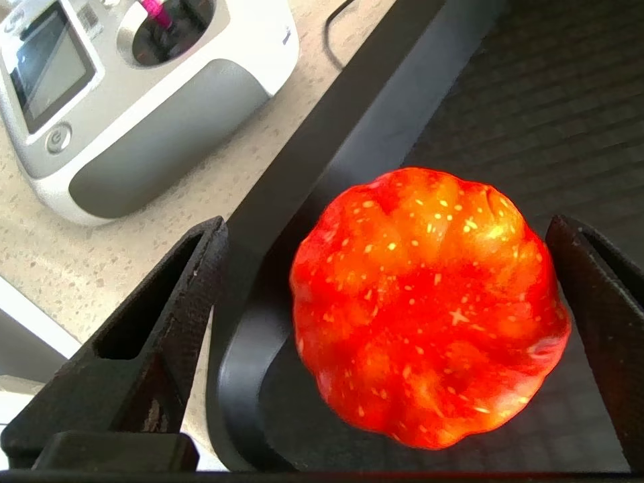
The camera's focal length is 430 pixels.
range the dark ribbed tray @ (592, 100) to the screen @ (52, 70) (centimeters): 27.3
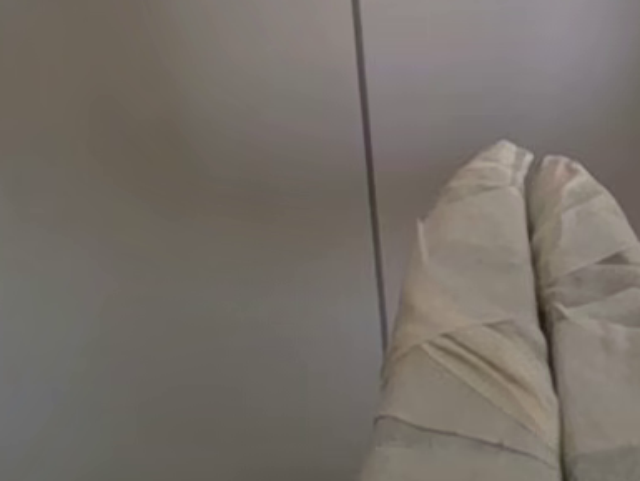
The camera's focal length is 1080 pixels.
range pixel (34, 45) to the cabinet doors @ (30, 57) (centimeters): 0.9
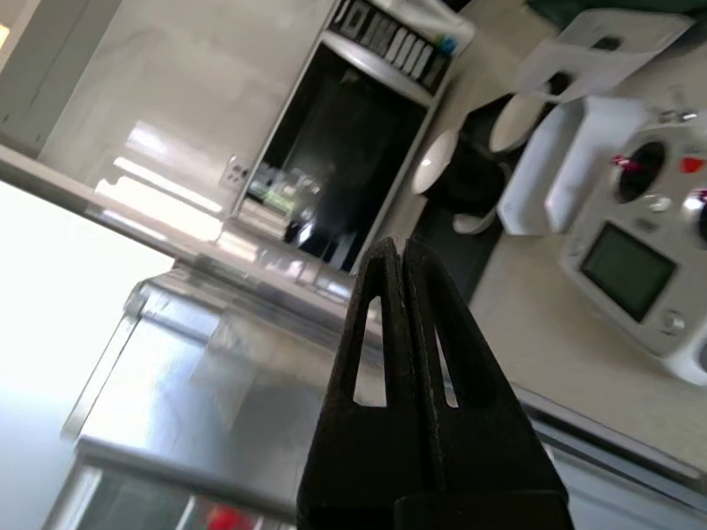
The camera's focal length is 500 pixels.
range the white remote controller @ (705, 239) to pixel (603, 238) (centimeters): 8.8
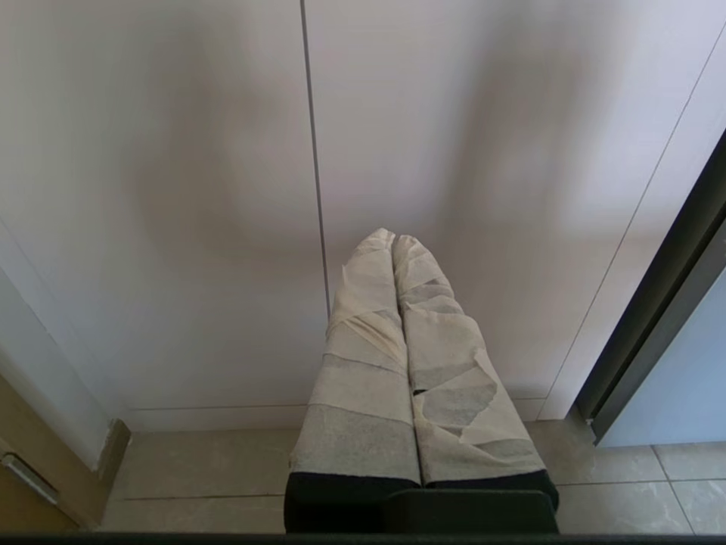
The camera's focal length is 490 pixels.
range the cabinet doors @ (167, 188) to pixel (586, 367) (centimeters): 84.8
